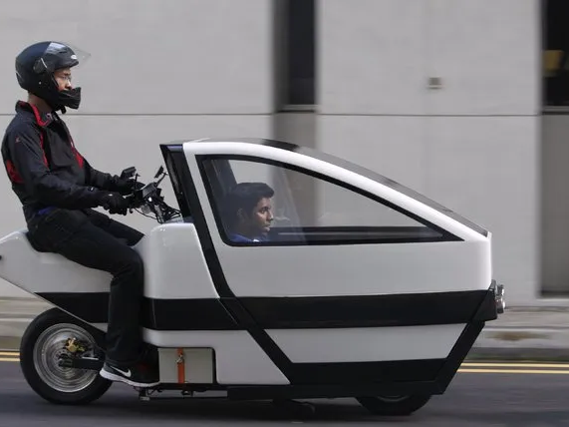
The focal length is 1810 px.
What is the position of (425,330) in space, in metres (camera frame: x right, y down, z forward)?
(0.76, 0.63, 9.73)

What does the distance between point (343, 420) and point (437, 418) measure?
57cm

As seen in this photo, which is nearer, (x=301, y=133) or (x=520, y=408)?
(x=520, y=408)

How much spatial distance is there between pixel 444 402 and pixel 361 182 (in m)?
2.08

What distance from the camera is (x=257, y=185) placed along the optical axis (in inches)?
389

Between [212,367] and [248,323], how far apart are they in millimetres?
334

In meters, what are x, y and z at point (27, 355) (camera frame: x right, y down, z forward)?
(-1.53, 0.84, 10.75)

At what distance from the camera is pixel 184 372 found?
9.90 m

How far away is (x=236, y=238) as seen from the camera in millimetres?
9770

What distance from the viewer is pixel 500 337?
14.4 meters

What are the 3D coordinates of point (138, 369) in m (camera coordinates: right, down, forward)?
(-0.82, 0.87, 10.09)

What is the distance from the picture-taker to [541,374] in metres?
13.1

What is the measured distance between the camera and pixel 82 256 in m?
10.1

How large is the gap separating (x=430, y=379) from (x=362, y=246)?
0.85m

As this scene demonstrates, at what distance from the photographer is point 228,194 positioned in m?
9.91

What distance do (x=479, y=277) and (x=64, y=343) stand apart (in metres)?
2.57

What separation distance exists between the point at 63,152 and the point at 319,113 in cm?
734

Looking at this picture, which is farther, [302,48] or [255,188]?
[302,48]

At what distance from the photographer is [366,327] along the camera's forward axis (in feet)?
31.7

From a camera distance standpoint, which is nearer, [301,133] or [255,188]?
[255,188]

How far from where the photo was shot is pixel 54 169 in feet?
33.7
